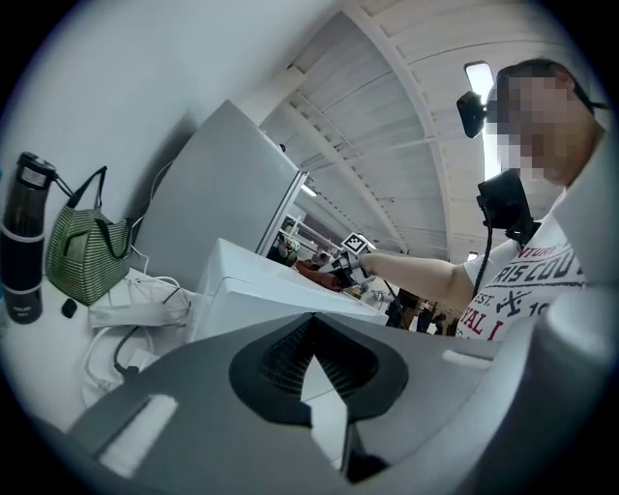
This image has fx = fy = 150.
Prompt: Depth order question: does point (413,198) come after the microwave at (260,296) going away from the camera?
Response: Yes.

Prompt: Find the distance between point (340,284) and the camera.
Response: Around 45.8 centimetres.

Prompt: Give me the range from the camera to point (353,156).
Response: The camera is 222.2 centimetres from point (353,156).

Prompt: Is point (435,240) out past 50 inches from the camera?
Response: Yes.

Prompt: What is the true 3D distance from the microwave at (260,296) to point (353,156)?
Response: That's roughly 272.1 centimetres.

